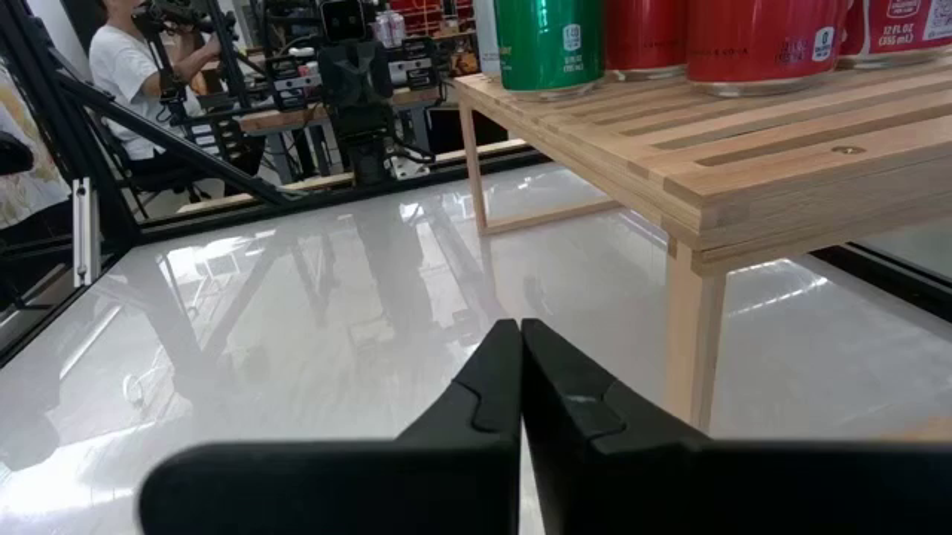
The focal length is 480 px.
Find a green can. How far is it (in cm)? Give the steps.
Pixel: (551, 28)
Edges: (500, 49), (601, 49)
Span in pixels = 601 − 500 = 101 px
True span ≈ 6.1 cm
Distance = focal length × true span ÷ span in pixels = 480 × 6.1 ÷ 101 = 29.0 cm
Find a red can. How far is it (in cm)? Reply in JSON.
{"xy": [646, 23], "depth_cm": 29.6}
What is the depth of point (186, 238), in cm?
70.1
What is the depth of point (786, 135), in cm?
17.0
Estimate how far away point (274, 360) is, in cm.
39.7
